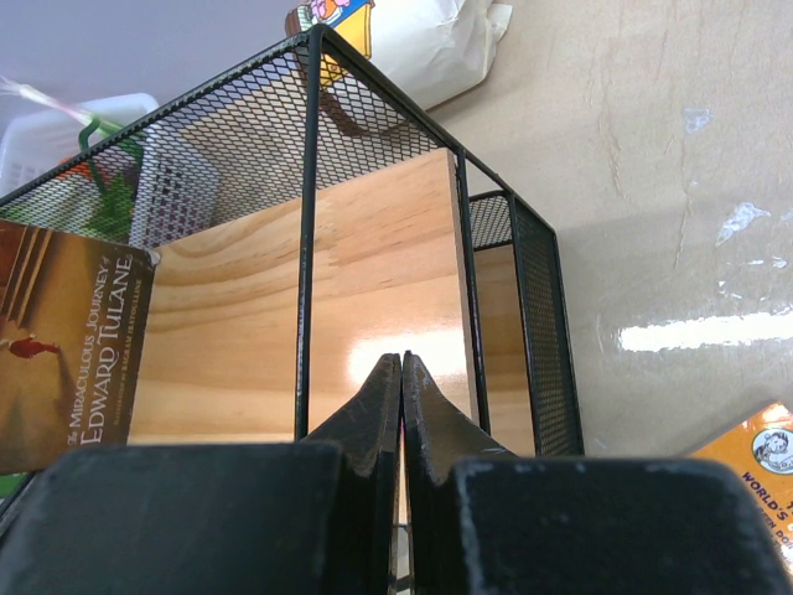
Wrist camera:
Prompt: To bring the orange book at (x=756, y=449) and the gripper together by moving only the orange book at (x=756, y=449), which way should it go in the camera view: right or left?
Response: left

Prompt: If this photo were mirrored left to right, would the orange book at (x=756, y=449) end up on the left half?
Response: yes

